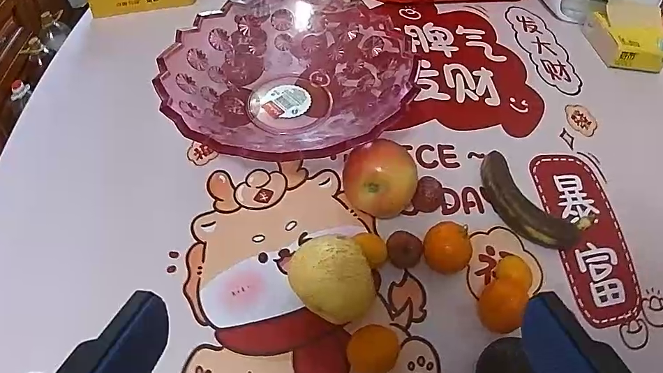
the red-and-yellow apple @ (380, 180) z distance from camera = 36.8 cm
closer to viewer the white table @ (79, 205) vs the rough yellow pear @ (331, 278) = the rough yellow pear
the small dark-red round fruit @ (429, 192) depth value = 39.4 cm
